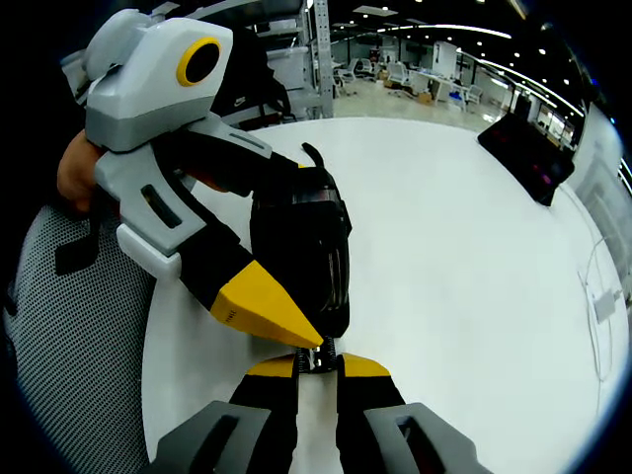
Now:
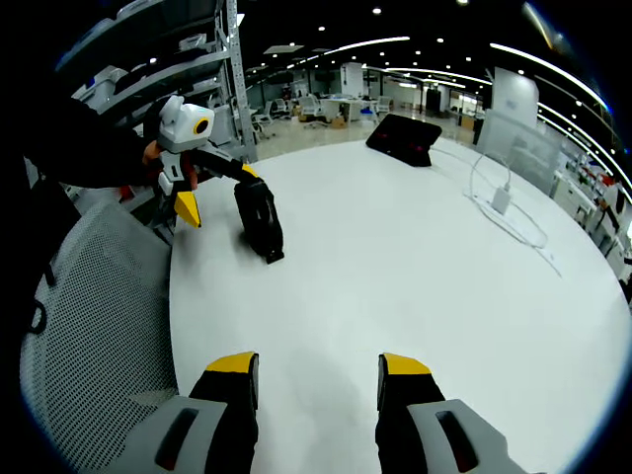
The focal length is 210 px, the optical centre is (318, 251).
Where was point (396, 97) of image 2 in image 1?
[486, 90]
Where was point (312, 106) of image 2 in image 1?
[400, 74]
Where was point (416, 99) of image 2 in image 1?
[506, 99]
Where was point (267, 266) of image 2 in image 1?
hidden
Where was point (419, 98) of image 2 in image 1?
[509, 100]
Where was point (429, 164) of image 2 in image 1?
[549, 203]
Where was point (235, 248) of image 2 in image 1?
hidden
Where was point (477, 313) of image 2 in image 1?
out of view
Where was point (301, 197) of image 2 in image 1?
[390, 209]
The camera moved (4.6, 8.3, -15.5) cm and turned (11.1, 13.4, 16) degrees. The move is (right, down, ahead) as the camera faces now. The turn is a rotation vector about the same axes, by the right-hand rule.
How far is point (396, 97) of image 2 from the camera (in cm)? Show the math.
Match in image 1: (486, 90)
Lens distortion: too large to triangulate
Estimated depth ≈ 406.5 cm
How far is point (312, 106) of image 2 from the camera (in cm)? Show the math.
Match in image 1: (400, 74)
Lens distortion: too large to triangulate
Estimated depth ≈ 344.7 cm
